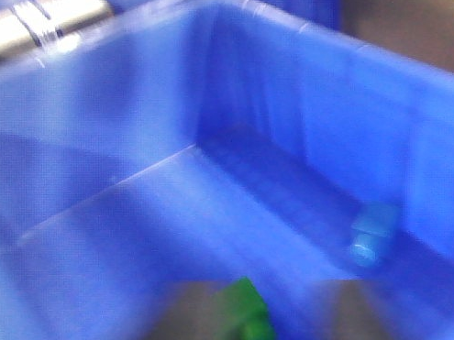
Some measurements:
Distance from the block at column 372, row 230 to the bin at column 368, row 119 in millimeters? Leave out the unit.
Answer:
95
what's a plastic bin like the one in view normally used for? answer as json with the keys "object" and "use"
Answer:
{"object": "plastic bin", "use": "holding and storing items"}
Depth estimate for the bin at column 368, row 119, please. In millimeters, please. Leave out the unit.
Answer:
388
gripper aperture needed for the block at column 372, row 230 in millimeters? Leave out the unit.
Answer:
36
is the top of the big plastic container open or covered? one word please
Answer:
open
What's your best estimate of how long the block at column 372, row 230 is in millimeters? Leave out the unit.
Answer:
59
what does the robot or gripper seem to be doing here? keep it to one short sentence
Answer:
it seems to be moving a green object into or out of a blue bin.
